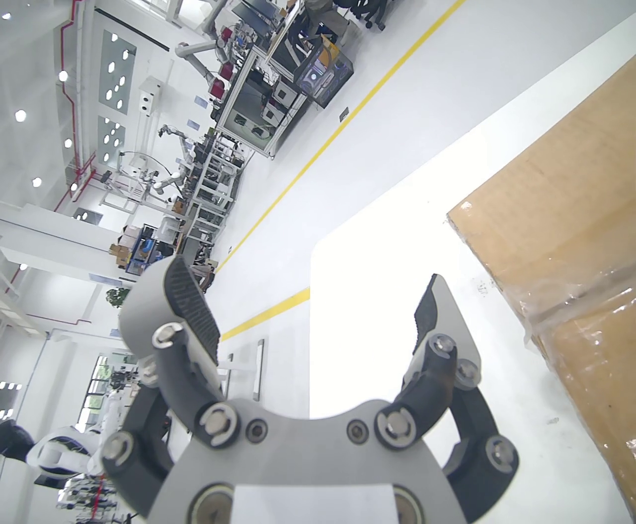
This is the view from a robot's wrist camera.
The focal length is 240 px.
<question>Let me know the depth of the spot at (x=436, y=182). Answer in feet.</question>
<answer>That's 1.4 ft.</answer>
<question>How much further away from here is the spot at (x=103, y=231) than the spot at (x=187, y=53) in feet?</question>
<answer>by 8.7 ft</answer>
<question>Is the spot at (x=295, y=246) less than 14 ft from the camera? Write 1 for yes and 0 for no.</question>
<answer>1</answer>
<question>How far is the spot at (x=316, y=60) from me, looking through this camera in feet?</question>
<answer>That's 7.2 ft.</answer>
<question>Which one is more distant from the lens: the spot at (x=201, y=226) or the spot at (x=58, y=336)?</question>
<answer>The more distant is the spot at (x=58, y=336).</answer>
